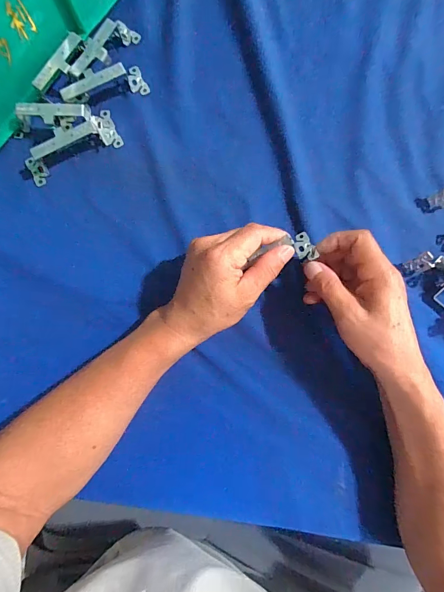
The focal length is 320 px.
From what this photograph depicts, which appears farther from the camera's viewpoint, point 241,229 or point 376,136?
point 376,136

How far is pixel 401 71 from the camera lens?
36.3 centimetres

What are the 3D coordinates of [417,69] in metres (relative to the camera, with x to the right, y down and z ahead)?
(0.221, -0.255, 0.363)

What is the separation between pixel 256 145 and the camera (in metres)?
0.357

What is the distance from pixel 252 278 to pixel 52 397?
210 mm

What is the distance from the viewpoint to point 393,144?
36.1 cm

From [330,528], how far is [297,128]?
43.3 cm

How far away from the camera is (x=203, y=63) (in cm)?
35.9

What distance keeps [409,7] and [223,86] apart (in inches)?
9.08

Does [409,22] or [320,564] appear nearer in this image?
[409,22]

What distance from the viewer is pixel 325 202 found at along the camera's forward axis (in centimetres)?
35.3

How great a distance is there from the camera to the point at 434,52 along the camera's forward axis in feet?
1.191

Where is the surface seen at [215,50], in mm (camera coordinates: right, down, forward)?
(-8, -273, 358)

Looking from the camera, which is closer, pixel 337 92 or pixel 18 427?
pixel 18 427

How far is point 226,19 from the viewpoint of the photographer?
35.5cm

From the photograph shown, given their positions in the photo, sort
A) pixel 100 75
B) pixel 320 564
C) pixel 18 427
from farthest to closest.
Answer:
1. pixel 320 564
2. pixel 100 75
3. pixel 18 427

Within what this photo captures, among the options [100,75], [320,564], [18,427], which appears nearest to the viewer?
[18,427]

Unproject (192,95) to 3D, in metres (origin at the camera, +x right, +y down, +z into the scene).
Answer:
(-0.033, -0.224, 0.361)

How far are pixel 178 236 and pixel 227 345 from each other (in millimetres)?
131

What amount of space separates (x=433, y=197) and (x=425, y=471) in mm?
278

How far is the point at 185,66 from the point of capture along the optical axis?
0.361 meters

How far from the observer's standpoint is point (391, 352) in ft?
0.901

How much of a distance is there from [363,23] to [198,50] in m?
0.191
